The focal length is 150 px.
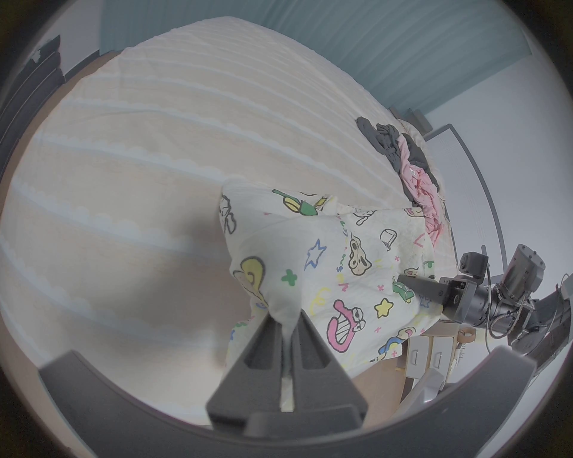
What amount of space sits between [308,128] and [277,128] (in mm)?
72

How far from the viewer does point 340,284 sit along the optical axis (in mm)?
121

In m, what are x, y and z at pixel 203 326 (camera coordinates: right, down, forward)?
(-0.067, 0.079, 0.105)

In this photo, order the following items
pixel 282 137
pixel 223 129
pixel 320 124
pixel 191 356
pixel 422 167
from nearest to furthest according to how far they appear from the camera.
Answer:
1. pixel 191 356
2. pixel 223 129
3. pixel 282 137
4. pixel 320 124
5. pixel 422 167

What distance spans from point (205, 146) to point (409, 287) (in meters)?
0.30

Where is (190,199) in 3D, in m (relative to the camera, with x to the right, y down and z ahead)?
(-0.089, -0.028, 0.130)

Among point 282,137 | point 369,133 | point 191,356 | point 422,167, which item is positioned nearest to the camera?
point 191,356

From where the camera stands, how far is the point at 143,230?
103mm

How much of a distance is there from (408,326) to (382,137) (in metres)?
0.51

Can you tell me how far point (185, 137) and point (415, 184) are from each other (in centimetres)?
64.3

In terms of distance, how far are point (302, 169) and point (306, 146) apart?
0.170ft

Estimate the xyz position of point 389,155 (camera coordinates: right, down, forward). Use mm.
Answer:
(351, -252, 433)

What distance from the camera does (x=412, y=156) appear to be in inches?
18.68

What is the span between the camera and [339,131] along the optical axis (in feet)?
1.01

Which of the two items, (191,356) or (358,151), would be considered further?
(358,151)

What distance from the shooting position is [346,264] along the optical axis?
0.13m

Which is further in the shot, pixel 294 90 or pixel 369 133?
pixel 369 133

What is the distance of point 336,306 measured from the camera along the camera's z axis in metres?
0.11

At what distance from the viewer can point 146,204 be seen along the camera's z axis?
10.8cm

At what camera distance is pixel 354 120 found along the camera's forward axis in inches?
15.40

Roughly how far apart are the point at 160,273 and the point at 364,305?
0.574 ft

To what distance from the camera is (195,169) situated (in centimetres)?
14.0

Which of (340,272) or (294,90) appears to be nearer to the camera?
(340,272)
